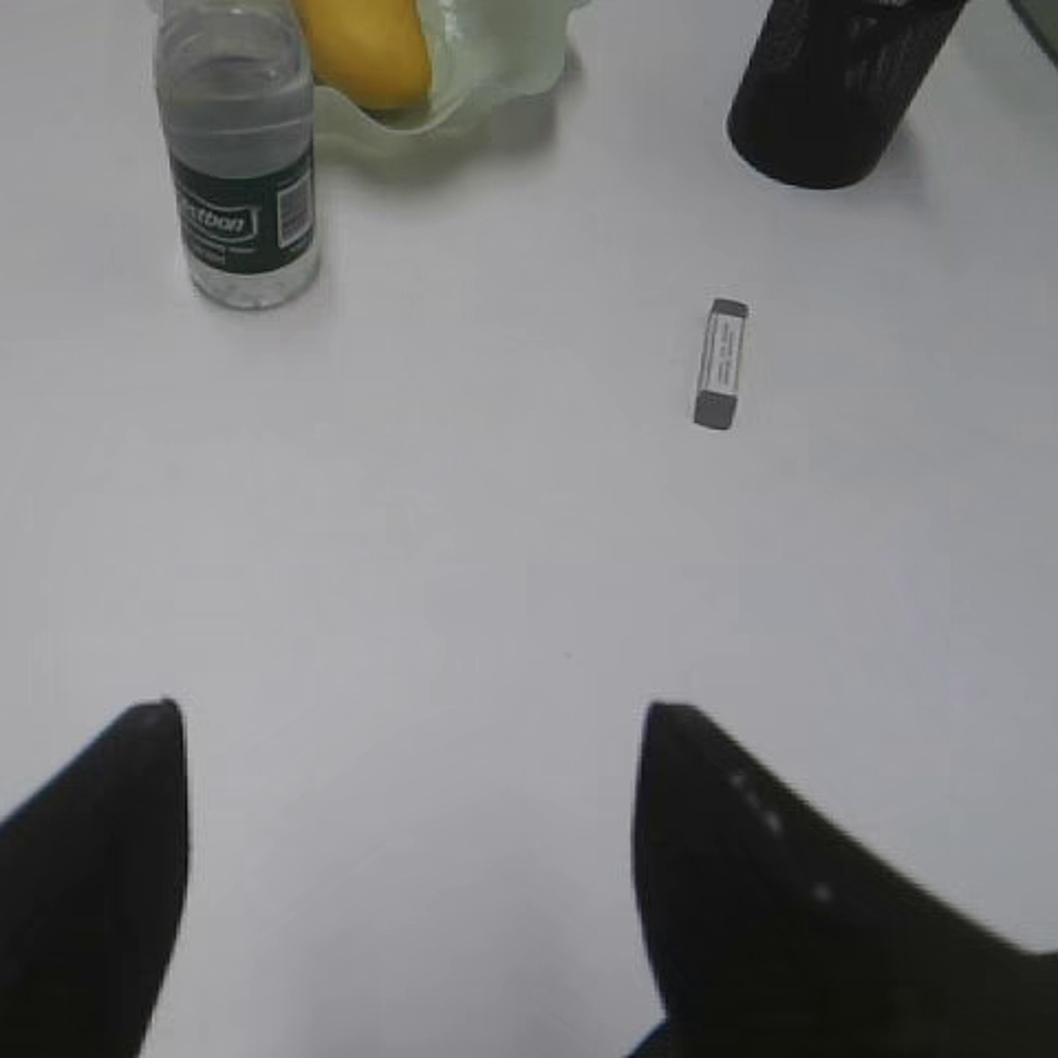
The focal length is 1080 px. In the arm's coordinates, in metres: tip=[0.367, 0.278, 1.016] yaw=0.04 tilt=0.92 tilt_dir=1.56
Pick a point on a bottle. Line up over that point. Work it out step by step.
Bottle: pixel (232, 56)
Spot straight below the gripper: (341, 1035)
Error right in the image ≈ -0.051 m
Error up in the image ≈ 0.305 m
Image right, in the arm's axes = (cos(yaw), sin(yaw)) = (cos(0.04), sin(0.04)) = (0.999, 0.040)
Image up, in the arm's axes = (-sin(yaw), cos(yaw)) = (-0.040, 0.999)
Move = error right × image right + error up × image up = -0.051 × (0.999, 0.040) + 0.305 × (-0.040, 0.999) = (-0.063, 0.303) m
Target = tip + move = (0.367, 0.278) + (-0.063, 0.303) = (0.304, 0.581) m
Distance to move = √((-0.063)² + 0.303²) = 0.309 m
Lined up before the move (within 0.02 m)? 0.309 ≥ 0.02, so no
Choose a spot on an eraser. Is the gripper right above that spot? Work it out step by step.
Eraser: pixel (717, 402)
Spot straight below the gripper: (341, 1035)
Error right in the image ≈ 0.150 m
Error up in the image ≈ 0.238 m
Image right, in the arm's axes = (cos(yaw), sin(yaw)) = (cos(0.04), sin(0.04)) = (0.999, 0.040)
Image up, in the arm's axes = (-sin(yaw), cos(yaw)) = (-0.040, 0.999)
Move = error right × image right + error up × image up = 0.150 × (0.999, 0.040) + 0.238 × (-0.040, 0.999) = (0.140, 0.244) m
Target = tip + move = (0.367, 0.278) + (0.140, 0.244) = (0.507, 0.522) m
Distance to move = √(0.140² + 0.244²) = 0.281 m
Lined up (within 0.02 m)? 0.281 ≥ 0.02, so no
